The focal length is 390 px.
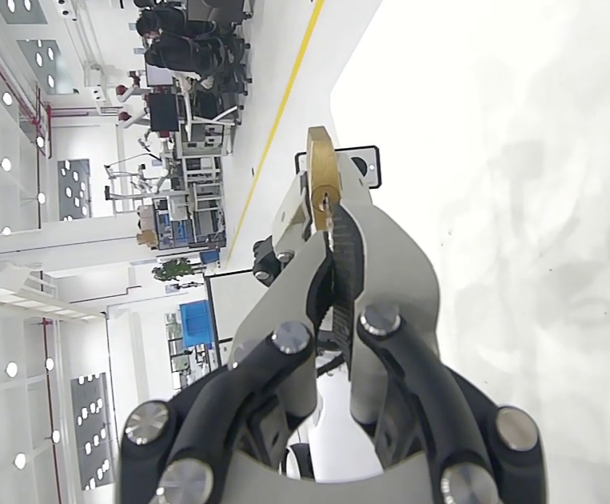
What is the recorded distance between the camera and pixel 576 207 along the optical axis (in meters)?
0.310

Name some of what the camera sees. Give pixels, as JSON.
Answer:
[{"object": "key", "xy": [326, 221]}]

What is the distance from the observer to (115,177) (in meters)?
6.186

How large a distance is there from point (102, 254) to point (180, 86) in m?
2.351

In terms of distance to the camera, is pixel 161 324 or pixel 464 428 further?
pixel 161 324

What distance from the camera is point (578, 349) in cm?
33.4

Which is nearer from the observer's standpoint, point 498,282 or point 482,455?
point 482,455

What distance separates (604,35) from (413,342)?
12.67 inches

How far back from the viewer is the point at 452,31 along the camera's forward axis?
1.321 ft

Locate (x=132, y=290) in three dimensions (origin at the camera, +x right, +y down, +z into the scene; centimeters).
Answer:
(-275.5, 61.5, 628.1)

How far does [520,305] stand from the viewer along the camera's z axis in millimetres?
387

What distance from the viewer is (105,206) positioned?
632.9 cm

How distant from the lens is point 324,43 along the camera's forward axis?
90.89 inches

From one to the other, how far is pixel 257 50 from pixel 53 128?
14.786ft

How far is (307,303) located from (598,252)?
310 mm

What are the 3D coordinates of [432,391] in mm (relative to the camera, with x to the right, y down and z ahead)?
(25, 27, 74)

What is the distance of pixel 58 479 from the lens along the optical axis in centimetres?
567.8

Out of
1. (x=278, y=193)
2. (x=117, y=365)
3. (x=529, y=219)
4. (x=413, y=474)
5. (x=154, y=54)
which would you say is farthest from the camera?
(x=117, y=365)
